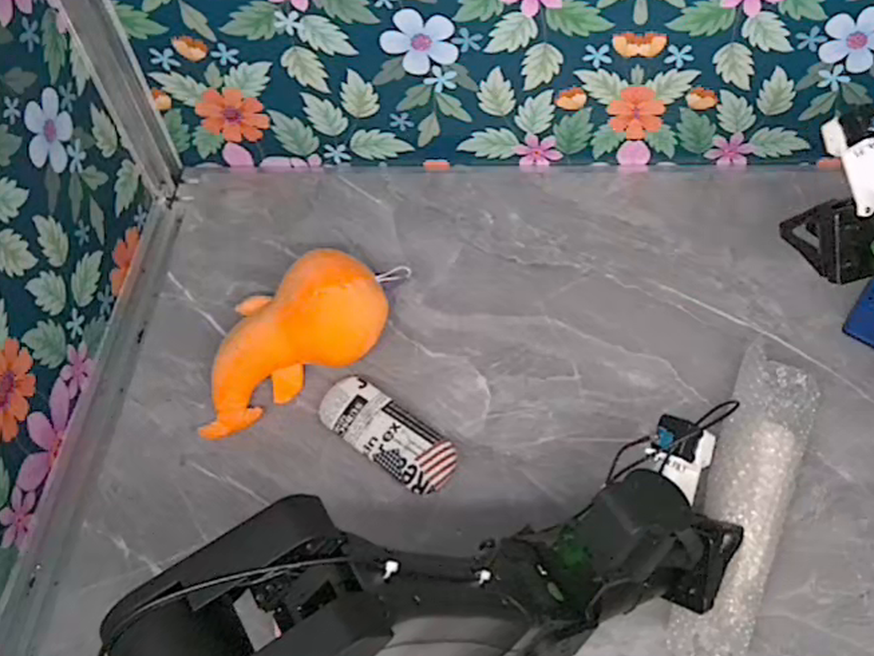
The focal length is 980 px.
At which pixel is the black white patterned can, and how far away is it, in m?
(374, 425), 0.967 m
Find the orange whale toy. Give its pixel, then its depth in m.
(332, 312), 1.012 m
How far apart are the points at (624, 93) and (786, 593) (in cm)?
59.2
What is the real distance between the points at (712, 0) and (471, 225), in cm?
38.0
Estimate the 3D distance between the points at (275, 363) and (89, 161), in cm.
34.2
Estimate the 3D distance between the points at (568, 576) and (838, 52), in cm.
70.9
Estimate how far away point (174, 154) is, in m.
1.247
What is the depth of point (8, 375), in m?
0.963
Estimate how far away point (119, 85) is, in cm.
113.5
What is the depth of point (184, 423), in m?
1.009
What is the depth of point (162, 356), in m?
1.064
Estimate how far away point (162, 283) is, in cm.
114.8
